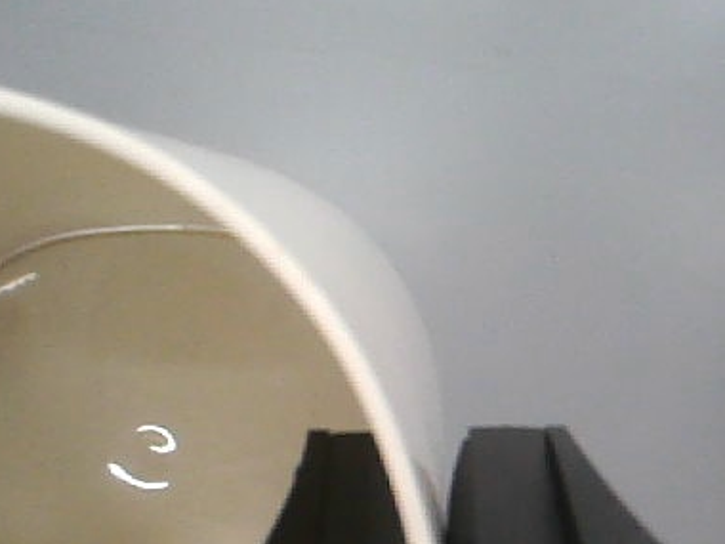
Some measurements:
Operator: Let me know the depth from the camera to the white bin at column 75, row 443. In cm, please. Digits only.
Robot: 17.1
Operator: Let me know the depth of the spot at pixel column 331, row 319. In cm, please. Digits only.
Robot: 9.5
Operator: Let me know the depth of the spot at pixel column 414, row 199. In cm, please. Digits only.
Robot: 136.9
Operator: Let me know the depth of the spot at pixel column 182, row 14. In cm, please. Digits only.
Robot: 164.5
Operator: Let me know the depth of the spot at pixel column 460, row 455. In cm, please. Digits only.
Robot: 10.7
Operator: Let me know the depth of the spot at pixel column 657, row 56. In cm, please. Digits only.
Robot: 146.9
